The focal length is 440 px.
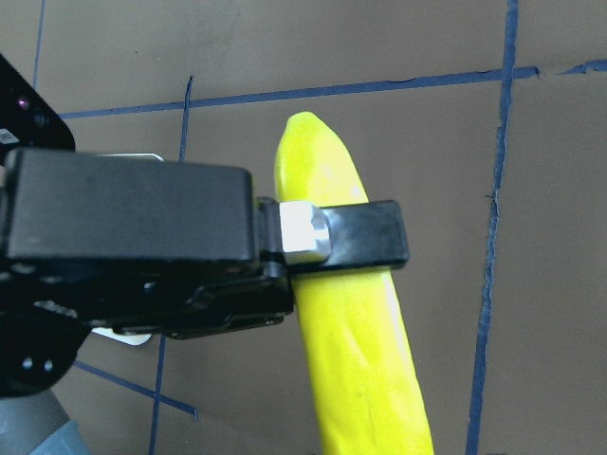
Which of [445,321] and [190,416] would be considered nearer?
[445,321]

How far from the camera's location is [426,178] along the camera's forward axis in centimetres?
42.1

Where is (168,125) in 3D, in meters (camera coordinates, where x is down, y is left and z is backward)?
(-0.140, 0.190, -0.611)

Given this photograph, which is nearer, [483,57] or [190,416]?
[483,57]

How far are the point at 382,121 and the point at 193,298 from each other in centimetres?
37.3

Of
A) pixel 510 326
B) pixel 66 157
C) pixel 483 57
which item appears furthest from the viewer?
pixel 483 57

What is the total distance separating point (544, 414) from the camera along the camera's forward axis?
359 millimetres

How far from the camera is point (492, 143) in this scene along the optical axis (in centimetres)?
39.2

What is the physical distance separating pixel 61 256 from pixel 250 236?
0.039 m

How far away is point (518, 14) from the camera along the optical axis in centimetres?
38.7

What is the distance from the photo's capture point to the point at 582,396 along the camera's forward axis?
0.346 m

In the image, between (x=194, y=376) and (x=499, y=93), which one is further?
(x=194, y=376)

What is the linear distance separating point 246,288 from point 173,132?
0.536m

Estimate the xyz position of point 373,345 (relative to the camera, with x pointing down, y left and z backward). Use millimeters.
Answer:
(33, -19, -122)

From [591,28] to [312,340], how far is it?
0.382 metres

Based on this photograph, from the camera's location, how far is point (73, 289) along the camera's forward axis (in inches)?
4.08

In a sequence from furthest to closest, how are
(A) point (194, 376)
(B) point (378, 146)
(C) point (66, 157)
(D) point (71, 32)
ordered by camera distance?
1. (D) point (71, 32)
2. (A) point (194, 376)
3. (B) point (378, 146)
4. (C) point (66, 157)

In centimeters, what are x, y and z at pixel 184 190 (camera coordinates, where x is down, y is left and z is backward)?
(-0.8, 2.7, -9.8)

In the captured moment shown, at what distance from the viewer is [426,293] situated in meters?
0.414

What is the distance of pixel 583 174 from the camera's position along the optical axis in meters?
0.355

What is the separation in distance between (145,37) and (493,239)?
56.1 centimetres

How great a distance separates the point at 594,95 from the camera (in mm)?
354

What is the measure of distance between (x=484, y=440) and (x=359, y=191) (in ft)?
1.089
